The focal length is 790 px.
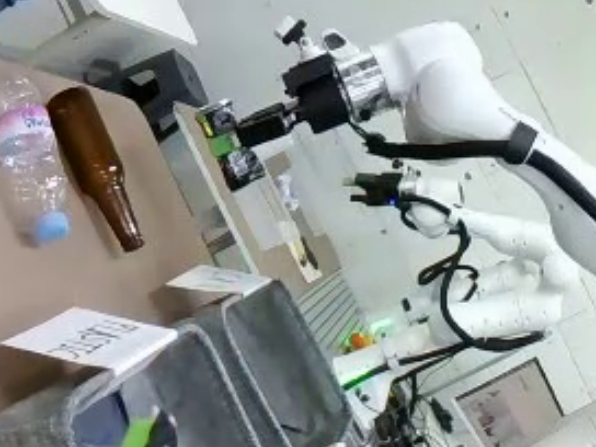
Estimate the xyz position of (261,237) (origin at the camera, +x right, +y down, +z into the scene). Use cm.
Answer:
(-10.0, 3.8, 217.3)

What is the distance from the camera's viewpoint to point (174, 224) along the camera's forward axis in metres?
1.115

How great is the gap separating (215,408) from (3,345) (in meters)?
0.235

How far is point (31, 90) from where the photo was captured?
764 millimetres

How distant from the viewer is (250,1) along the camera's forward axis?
370.7 centimetres

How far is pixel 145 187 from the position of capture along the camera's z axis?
1.085 metres

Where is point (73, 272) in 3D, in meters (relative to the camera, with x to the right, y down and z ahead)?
(-0.222, 0.046, 0.758)

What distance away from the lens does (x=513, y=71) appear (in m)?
3.488

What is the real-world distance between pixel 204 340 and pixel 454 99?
33.6cm

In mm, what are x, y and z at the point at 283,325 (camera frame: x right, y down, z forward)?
(-20, 136, 1056)

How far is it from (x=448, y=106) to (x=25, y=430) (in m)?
0.503

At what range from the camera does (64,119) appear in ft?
2.811

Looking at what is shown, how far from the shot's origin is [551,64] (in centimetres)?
345.5

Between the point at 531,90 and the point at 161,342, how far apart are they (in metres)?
3.170

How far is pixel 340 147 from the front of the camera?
12.044 feet

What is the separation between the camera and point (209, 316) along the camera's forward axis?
790mm
